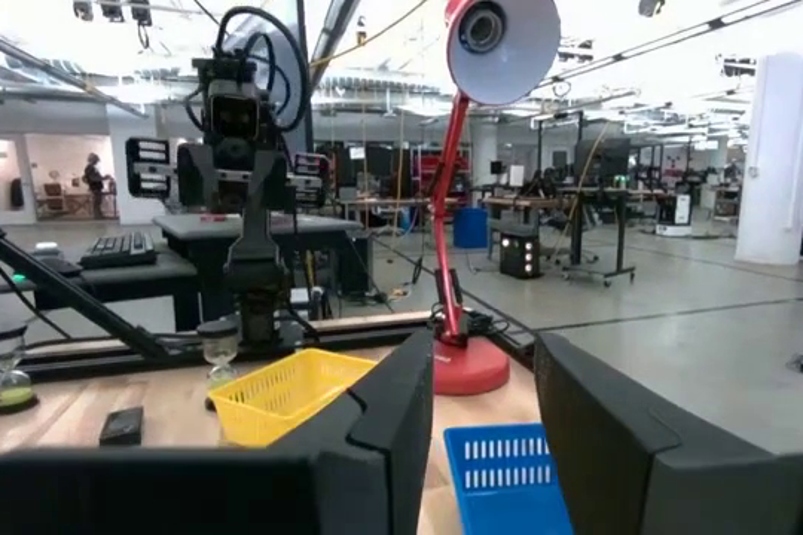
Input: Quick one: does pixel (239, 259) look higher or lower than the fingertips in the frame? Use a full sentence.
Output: Pixel (239, 259) is higher in the frame.
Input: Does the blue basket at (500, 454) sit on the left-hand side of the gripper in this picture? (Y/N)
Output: N
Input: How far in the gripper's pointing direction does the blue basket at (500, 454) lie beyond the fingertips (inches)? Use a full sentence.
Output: The forward offset of the blue basket at (500, 454) from the gripper's fingertips along the gripper's pointing direction is 9.4 inches.
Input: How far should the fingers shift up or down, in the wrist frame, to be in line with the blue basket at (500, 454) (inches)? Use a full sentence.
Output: In the eye-in-hand camera, the up/down gap between the gripper's aim and the blue basket at (500, 454) is 9.3 inches down.
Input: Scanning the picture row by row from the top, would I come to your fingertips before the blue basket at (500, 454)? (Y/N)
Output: Y.
